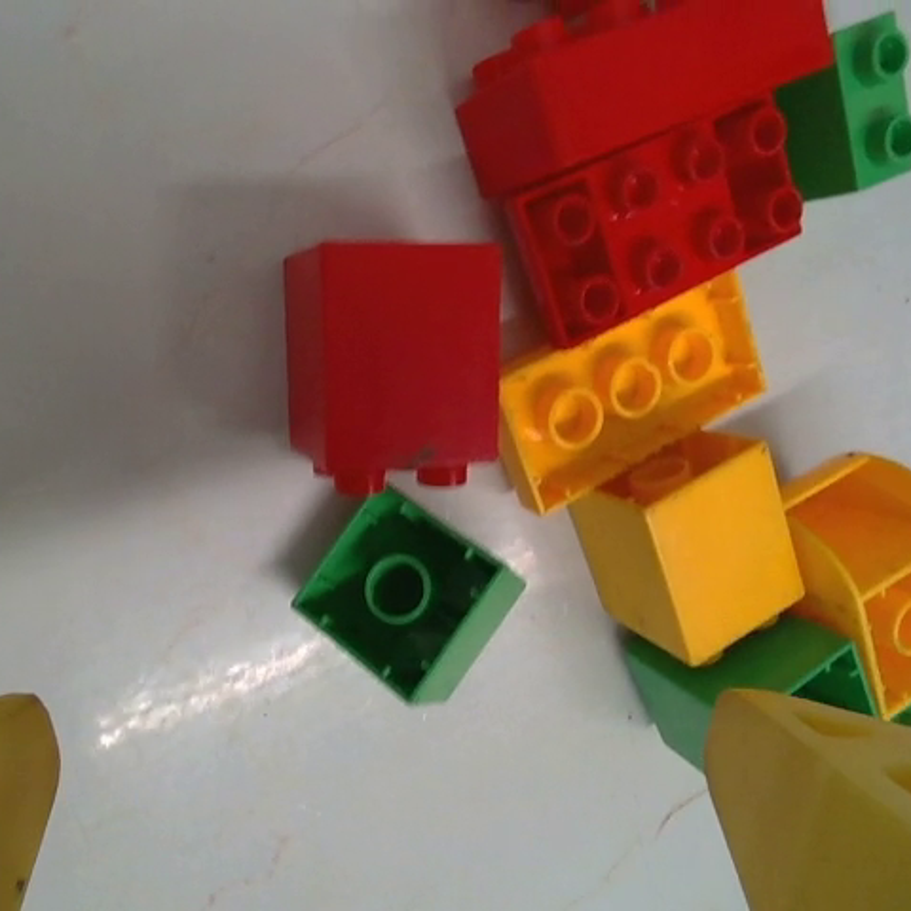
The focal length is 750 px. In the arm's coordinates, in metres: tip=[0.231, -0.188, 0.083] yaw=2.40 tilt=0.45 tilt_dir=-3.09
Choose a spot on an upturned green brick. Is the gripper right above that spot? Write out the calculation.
Upturned green brick: pixel (409, 596)
Spot straight below the gripper: (277, 584)
Gap right in the image ~ 0.023 m
Gap up in the image ~ 0.000 m
Image right, in the arm's axes = (cos(yaw), sin(yaw)) = (cos(2.40), sin(2.40)) = (-0.737, 0.675)
Image up, in the arm's axes = (-sin(yaw), cos(yaw)) = (-0.675, -0.737)
Move = gap right * image right + gap up * image up = 0.023 * (-0.737, 0.675) + 0.000 * (-0.675, -0.737) = (-0.017, 0.016) m
Target = tip + move = (0.231, -0.188) + (-0.017, 0.016) = (0.214, -0.172) m
Length of the move = sqrt((-0.017)**2 + 0.016**2) = 0.023 m
Lined up (within 0.02 m)? 0.023 >= 0.02, so no
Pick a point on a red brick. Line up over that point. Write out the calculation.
Red brick: pixel (391, 357)
Spot straight below the gripper: (277, 584)
Gap right in the image ~ 0.014 m
Gap up in the image ~ 0.047 m
Image right, in the arm's axes = (cos(yaw), sin(yaw)) = (cos(2.40), sin(2.40)) = (-0.737, 0.675)
Image up, in the arm's axes = (-sin(yaw), cos(yaw)) = (-0.675, -0.737)
Move = gap right * image right + gap up * image up = 0.014 * (-0.737, 0.675) + 0.047 * (-0.675, -0.737) = (-0.042, -0.025) m
Target = tip + move = (0.231, -0.188) + (-0.042, -0.025) = (0.189, -0.213) m
Length of the move = sqrt((-0.042)**2 + (-0.025)**2) = 0.049 m
Lined up before the move (within 0.02 m)? 0.049 >= 0.02, so no
